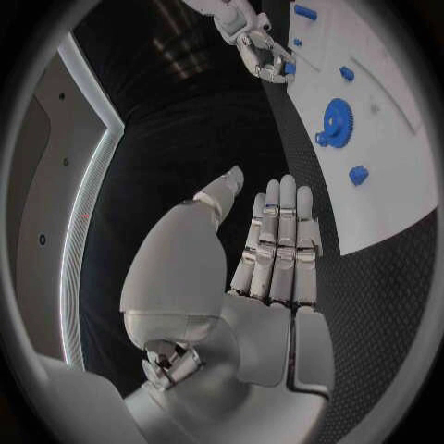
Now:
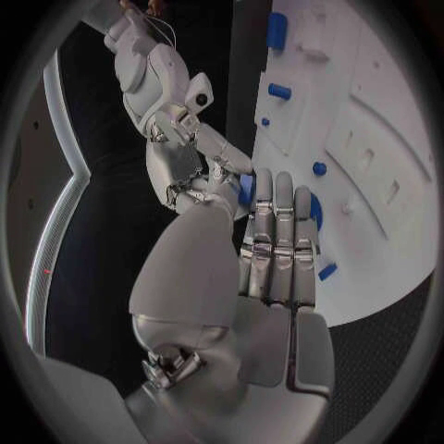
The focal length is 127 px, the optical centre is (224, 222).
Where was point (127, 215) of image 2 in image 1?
[161, 157]
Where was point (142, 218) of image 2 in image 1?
[177, 157]
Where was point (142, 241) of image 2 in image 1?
[177, 178]
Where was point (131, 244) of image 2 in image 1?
[166, 182]
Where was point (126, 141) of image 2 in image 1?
[155, 89]
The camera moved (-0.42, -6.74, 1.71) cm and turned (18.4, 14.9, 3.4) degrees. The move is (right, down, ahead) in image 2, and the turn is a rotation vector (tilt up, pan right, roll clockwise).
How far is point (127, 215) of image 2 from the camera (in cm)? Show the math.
In image 1: (161, 157)
Lens distortion: too large to triangulate
Depth by eye ≈ 85.4 cm
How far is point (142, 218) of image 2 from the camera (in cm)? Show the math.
In image 1: (177, 157)
Lens distortion: too large to triangulate
Depth by eye ≈ 84.5 cm
